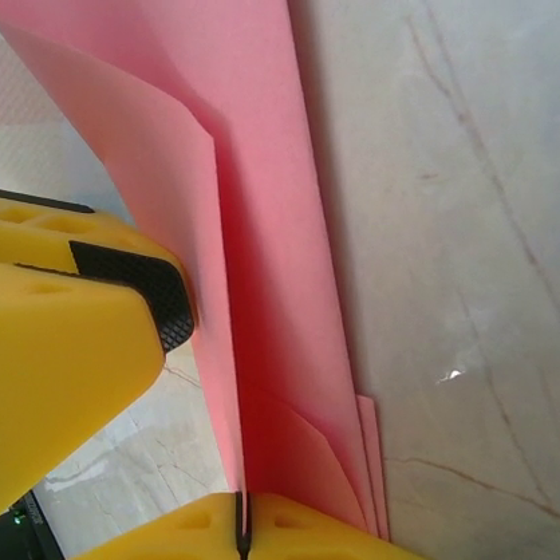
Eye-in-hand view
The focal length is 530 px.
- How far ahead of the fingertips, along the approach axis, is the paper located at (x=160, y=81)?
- 25 millimetres
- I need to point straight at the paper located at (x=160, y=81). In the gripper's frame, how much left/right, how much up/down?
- 14 millimetres to the left, 70 millimetres up
